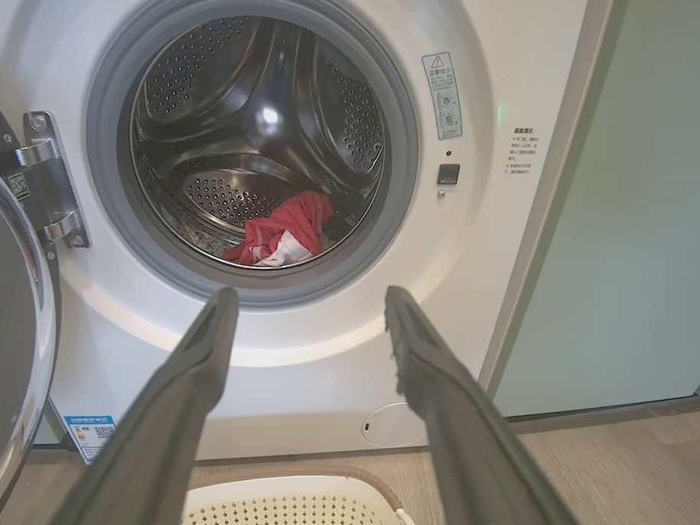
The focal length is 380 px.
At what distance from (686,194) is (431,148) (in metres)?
0.326

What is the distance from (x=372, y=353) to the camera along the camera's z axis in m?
0.502

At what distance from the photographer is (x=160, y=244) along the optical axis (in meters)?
0.406

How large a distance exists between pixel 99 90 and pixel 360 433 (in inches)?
21.95

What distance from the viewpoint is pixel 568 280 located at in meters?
0.493

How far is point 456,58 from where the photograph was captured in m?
0.343

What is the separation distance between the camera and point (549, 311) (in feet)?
1.689

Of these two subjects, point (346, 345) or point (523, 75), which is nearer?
point (523, 75)

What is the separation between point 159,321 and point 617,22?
1.863ft

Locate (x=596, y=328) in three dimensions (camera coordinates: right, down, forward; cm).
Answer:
(34.6, 9.3, 55.1)

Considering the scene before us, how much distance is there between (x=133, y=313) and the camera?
434 mm

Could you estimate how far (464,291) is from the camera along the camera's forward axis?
46.8 cm

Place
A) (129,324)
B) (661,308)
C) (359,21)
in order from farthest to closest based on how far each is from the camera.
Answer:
1. (661,308)
2. (129,324)
3. (359,21)

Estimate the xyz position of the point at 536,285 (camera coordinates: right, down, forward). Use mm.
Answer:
(232, 28, 488)

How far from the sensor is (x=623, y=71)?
1.200 ft

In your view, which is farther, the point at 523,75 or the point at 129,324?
the point at 129,324

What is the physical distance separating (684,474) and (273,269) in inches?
30.27

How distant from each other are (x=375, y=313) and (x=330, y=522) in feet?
0.912

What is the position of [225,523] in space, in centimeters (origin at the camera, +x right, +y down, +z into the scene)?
(-15.8, 33.1, 46.6)

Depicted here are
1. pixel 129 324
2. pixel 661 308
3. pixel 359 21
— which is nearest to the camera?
pixel 359 21

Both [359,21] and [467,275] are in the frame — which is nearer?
[359,21]

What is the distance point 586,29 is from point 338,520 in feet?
1.987

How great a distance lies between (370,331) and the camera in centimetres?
49.1
